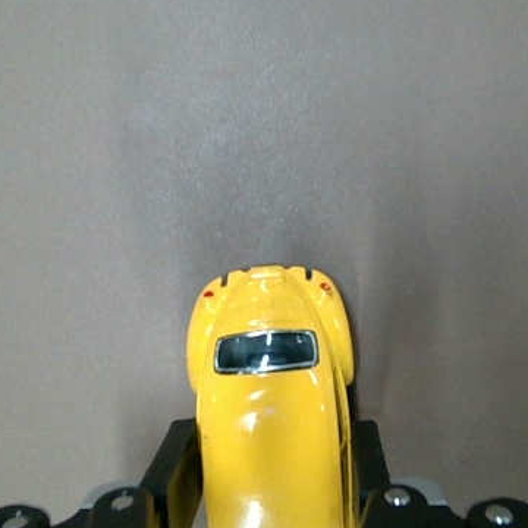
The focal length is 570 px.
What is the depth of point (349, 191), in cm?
17.0
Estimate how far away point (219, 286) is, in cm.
16.1
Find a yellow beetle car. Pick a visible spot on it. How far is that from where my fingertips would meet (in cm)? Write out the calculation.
Where the fingertips would meet: pixel (275, 446), depth ~ 16.4 cm
Yellow beetle car: pixel (269, 351), depth ~ 14.8 cm
Forward = object depth - fingertip depth = 14.8 - 16.4 = -1.6 cm
Right of the fingertips ~ -0.1 cm
Down from the fingertips ~ -3.1 cm
Distance = sqrt(forward**2 + right**2 + down**2) = sqrt((-1.6)**2 + (-0.1)**2 + (-3.1)**2) = 3.5 cm
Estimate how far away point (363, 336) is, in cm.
17.0
